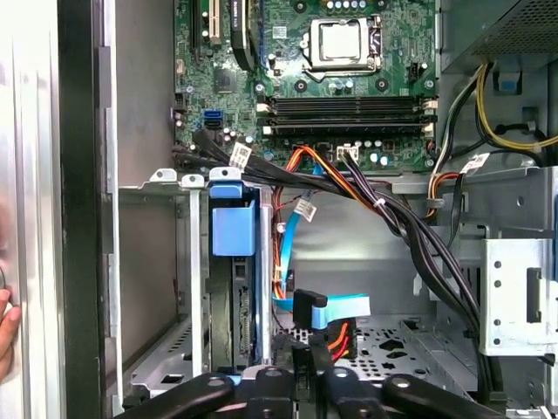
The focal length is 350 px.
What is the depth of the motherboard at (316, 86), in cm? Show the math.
True size ≈ 24.3 cm
Endpoints: (175, 86), (436, 86)
Apparent size = 436 − 175 = 261 px
Depth = focal length × true size / apparent size = 350 × 24.3 / 261 = 32.6 cm
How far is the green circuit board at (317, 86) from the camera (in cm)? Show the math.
True size ≈ 24.3 cm
Endpoints: (175, 86), (436, 86)
Apparent size = 436 − 175 = 261 px
Depth = focal length × true size / apparent size = 350 × 24.3 / 261 = 32.6 cm
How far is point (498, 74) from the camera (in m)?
0.322
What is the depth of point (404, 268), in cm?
33.9
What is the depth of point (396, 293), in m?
0.340
